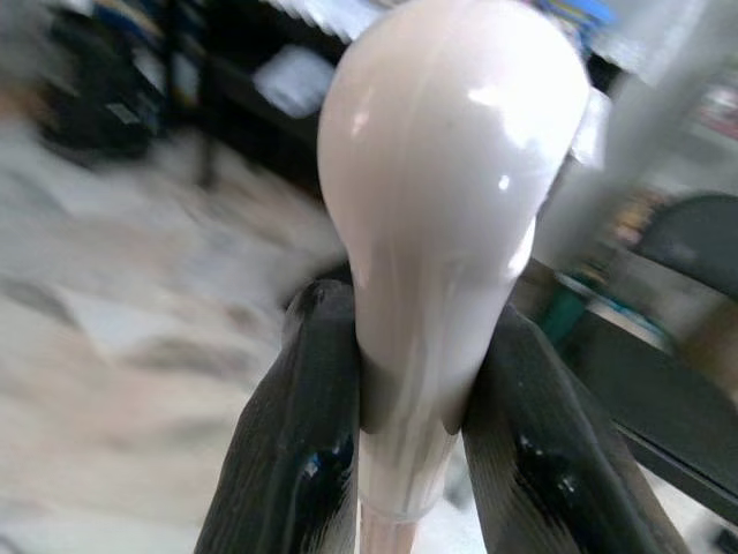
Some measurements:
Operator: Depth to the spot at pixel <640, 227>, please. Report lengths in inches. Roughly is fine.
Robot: 36 inches
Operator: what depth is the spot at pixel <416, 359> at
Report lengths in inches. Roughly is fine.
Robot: 3 inches
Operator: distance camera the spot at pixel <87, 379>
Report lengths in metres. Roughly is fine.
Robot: 0.91 metres
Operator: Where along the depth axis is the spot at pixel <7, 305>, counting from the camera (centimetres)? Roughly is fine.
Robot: 97 centimetres
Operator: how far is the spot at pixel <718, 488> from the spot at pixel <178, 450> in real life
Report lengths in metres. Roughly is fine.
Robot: 0.93 metres
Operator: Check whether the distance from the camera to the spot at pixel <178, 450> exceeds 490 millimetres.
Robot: yep
